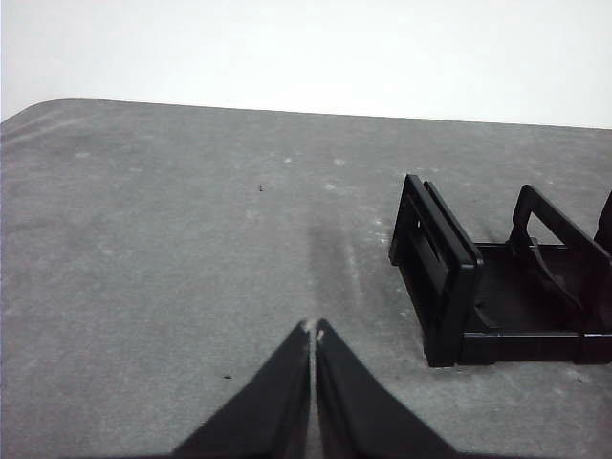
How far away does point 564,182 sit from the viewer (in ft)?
1.795

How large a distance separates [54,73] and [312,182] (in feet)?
1.548

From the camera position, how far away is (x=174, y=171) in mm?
496

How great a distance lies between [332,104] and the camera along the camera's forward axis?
720 millimetres

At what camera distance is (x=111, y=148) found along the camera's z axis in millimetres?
536

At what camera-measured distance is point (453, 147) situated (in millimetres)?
626

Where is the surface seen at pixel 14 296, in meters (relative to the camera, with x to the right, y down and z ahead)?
(-0.208, 0.047, 0.303)

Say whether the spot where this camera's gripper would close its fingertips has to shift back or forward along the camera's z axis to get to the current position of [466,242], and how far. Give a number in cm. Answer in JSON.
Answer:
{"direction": "forward", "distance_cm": 13.4}

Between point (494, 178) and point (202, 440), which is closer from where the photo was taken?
point (202, 440)

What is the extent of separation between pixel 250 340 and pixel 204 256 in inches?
4.04

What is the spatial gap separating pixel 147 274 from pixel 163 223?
0.079 m

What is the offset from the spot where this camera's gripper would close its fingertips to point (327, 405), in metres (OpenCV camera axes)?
(0.002, 0.009, -0.026)

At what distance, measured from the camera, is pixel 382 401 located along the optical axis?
81 millimetres

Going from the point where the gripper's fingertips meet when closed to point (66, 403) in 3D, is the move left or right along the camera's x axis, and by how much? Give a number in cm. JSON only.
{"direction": "left", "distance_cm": 13.4}

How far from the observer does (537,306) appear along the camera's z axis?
1.073 ft

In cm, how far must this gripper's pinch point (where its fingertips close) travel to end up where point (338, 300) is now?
20.3

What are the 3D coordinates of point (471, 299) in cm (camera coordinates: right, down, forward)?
(9.1, 4.0, 25.0)

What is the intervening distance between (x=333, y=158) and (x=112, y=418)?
407 mm

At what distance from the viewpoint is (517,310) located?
12.70 inches

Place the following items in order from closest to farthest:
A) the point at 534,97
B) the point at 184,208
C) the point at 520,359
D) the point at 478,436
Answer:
the point at 478,436
the point at 520,359
the point at 184,208
the point at 534,97

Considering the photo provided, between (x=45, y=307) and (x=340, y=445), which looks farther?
(x=45, y=307)

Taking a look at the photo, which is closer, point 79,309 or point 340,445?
point 340,445

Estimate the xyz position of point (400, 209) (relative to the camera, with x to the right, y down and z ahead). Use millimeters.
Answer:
(70, -16, 348)

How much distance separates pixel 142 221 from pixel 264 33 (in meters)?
0.397

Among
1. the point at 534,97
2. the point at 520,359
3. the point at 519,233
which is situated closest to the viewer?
the point at 520,359

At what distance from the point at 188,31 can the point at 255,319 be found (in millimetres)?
522

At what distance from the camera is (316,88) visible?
704 millimetres
